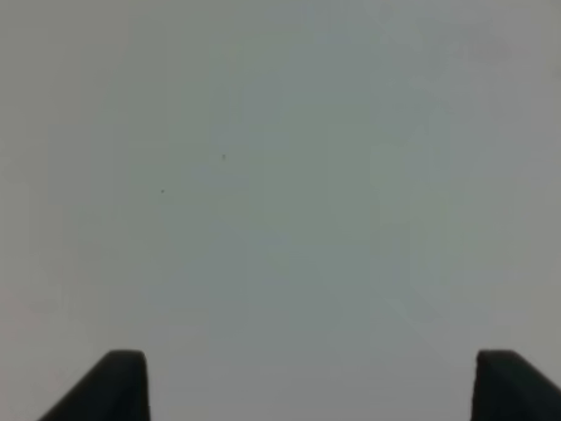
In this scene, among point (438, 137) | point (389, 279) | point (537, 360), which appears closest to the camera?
point (537, 360)

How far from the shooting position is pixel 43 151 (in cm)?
43.2

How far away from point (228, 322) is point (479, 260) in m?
0.128

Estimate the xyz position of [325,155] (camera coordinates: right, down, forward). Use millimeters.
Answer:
(25, -30, 418)

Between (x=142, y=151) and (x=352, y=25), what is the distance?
0.498ft

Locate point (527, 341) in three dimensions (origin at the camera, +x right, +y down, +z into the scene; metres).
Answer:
(0.114, 0.061, 0.355)

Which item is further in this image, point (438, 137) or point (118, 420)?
point (438, 137)

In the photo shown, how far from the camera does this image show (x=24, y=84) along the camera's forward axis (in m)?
0.460

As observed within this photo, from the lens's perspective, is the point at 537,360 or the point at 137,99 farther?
the point at 137,99

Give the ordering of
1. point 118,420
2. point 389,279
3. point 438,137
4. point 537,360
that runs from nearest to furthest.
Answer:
point 118,420 < point 537,360 < point 389,279 < point 438,137

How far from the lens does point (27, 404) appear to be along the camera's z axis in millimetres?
355

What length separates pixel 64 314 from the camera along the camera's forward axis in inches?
14.87

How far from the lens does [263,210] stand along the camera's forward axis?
402 millimetres

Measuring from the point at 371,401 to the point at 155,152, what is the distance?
0.595 feet

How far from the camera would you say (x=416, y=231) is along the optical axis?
0.389 metres

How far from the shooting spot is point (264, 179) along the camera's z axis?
1.353 feet

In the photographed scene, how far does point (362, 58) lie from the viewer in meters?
0.453

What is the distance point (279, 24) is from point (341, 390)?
0.771 ft

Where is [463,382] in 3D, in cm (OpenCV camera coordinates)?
(8.3, 7.8, 34.7)

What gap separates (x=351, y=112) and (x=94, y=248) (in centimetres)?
16.0

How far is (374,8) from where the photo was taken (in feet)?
1.558

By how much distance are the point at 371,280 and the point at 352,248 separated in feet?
0.067

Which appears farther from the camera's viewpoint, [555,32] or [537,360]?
[555,32]
